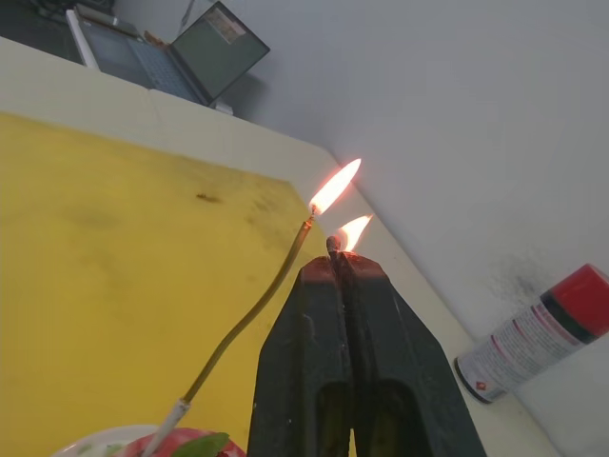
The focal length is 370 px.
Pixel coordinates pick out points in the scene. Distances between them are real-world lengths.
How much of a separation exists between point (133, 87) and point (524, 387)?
66.9 centimetres

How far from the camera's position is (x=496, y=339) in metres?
0.41

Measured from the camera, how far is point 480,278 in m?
0.54

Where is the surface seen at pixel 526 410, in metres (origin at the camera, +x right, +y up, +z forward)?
(0.282, -0.239, 0.467)

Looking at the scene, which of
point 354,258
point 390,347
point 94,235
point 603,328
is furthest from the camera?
point 603,328

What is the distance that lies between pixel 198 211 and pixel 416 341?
0.34 meters

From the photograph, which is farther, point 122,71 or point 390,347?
point 122,71

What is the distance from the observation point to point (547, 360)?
38.6 centimetres

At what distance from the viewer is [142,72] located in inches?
36.56

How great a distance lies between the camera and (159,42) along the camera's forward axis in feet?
3.77

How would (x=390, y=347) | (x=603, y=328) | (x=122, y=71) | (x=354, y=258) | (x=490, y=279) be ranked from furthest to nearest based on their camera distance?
1. (x=122, y=71)
2. (x=490, y=279)
3. (x=603, y=328)
4. (x=354, y=258)
5. (x=390, y=347)

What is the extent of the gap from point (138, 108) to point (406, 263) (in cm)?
45.7

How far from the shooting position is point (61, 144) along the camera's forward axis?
1.099 feet

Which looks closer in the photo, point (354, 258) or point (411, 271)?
point (354, 258)

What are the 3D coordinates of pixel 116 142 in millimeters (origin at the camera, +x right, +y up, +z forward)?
(-199, 86, 386)

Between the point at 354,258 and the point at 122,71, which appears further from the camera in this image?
the point at 122,71

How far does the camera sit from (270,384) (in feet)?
0.20

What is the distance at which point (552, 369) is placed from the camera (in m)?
0.46

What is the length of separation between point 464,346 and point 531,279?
12.6 cm

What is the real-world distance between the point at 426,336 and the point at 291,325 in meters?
0.03

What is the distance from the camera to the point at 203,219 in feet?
1.21

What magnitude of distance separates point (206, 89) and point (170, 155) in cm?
61.3

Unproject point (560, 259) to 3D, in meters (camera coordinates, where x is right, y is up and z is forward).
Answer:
(0.328, -0.046, 0.471)
